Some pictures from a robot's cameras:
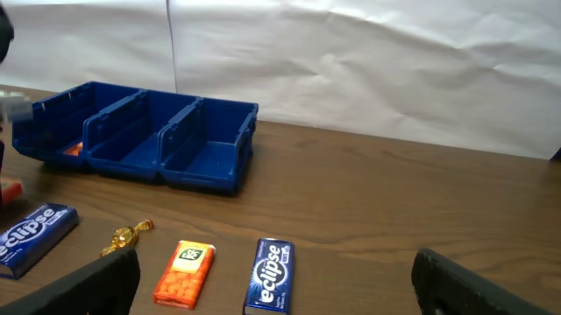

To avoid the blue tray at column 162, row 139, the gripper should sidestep right.
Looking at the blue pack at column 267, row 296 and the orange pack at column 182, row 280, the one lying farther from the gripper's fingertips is the orange pack.
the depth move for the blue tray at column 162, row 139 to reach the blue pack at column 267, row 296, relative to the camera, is closer
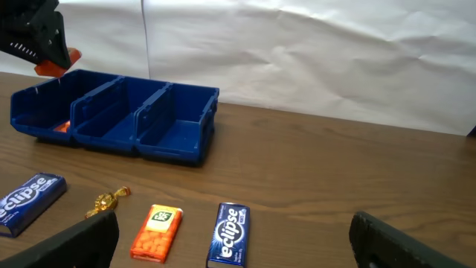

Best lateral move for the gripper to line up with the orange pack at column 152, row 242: left.
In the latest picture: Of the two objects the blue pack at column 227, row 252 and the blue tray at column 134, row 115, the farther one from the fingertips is the blue tray.
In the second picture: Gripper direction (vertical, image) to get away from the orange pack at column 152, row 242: up.
